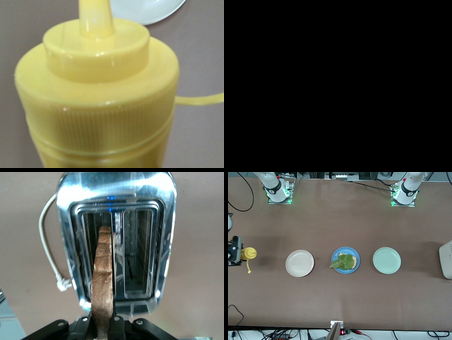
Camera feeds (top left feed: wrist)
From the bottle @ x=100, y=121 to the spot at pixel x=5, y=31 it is 440 millimetres.
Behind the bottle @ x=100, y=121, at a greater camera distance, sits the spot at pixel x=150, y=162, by 69 millimetres.
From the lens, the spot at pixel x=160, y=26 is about 365 millimetres away.
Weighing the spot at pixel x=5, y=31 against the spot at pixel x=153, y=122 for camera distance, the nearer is the spot at pixel x=153, y=122.
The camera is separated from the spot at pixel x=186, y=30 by 355 millimetres.
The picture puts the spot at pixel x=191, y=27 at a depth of 353 millimetres.
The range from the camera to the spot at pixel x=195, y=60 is 351 millimetres.
